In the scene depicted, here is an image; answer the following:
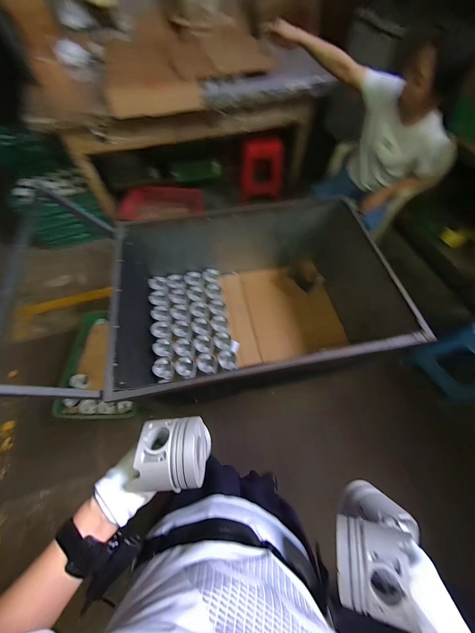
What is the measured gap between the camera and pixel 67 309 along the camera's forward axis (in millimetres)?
1625

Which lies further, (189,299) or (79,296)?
(79,296)

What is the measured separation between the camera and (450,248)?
1.513 m

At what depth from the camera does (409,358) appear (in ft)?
4.388

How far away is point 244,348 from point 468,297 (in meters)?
1.462

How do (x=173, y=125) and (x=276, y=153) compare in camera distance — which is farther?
(x=276, y=153)

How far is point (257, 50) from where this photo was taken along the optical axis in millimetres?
1273

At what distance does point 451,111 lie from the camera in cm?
141.7

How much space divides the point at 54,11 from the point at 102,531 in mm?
2496

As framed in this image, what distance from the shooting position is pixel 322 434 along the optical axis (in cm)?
87.1

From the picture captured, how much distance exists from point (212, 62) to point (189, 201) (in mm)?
884

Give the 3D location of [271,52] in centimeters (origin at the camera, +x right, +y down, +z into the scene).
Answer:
(18.0, -141.1, 125.6)

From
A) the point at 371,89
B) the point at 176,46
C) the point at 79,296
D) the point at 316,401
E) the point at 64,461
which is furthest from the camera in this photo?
the point at 79,296

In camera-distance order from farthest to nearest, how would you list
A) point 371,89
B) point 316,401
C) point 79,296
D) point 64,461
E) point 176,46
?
point 79,296, point 64,461, point 176,46, point 371,89, point 316,401

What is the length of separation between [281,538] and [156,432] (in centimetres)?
27.7

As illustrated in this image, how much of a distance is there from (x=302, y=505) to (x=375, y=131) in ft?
5.362

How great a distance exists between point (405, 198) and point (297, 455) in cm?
140.6

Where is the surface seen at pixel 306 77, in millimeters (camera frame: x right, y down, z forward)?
(374, -1299, 1280)

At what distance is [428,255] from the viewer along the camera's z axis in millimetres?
1662

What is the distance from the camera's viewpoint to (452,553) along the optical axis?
0.600 meters

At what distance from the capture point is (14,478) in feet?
3.866

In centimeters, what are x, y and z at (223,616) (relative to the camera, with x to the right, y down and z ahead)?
(-1.1, 24.6, 19.3)

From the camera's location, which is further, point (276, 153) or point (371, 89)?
point (276, 153)
